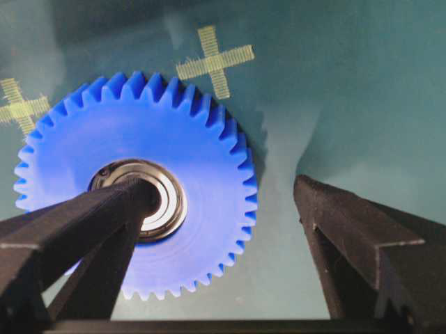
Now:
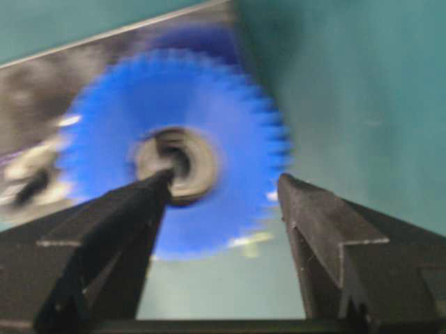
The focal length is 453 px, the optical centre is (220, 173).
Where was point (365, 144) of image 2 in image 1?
out of view
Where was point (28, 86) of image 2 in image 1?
out of view
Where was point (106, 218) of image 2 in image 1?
on the gripper
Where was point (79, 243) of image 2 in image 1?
on the gripper
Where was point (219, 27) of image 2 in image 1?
out of view
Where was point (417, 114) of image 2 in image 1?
out of view
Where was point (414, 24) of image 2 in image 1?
out of view
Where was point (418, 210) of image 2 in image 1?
out of view
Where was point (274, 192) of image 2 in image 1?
moved
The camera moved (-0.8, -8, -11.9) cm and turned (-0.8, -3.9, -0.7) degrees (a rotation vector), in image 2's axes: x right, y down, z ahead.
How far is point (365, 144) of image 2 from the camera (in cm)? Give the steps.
Match in image 1: out of view, so can't triangulate
Depth by eye ~ 24.1 cm
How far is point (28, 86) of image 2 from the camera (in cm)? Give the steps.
Match in image 1: out of view, so can't triangulate
Depth by eye ~ 22.0 cm
